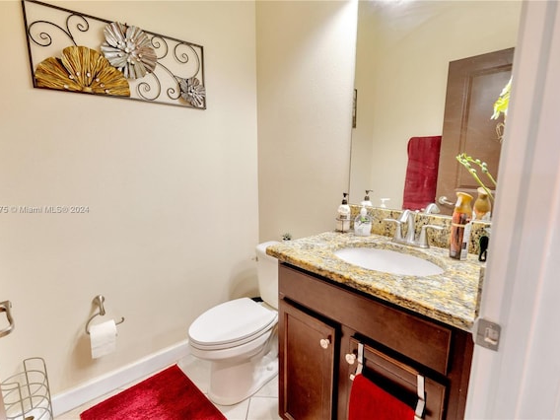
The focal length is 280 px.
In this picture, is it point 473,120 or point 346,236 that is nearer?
point 473,120

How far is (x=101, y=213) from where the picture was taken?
144 cm

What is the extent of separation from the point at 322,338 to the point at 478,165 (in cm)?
93

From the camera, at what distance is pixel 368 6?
1375 mm

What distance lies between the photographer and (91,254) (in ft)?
4.72

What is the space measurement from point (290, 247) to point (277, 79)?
1.17m

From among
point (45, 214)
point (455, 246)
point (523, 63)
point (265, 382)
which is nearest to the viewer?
point (523, 63)

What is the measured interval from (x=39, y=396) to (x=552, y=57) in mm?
2173

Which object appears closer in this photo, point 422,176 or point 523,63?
point 523,63

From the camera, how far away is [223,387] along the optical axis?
1497mm

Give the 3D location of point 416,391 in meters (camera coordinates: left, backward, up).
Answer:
(-0.38, -0.78, -0.51)

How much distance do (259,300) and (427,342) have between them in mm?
1489

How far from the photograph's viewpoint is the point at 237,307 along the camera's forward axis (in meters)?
1.63

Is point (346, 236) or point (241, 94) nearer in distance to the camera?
point (346, 236)

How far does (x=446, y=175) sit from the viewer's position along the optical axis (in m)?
1.24

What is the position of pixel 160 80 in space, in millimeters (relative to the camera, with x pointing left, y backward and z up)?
(657, -1518, 711)

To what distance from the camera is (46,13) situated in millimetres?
1199

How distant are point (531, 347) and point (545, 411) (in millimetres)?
117

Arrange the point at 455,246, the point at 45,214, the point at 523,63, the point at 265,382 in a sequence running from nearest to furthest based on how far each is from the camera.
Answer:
the point at 523,63 < the point at 455,246 < the point at 45,214 < the point at 265,382

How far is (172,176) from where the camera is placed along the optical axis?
163cm

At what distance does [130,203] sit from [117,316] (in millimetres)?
644

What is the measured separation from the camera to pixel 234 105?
1837 mm

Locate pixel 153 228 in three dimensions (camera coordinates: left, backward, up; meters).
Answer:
(0.74, -1.61, -0.11)
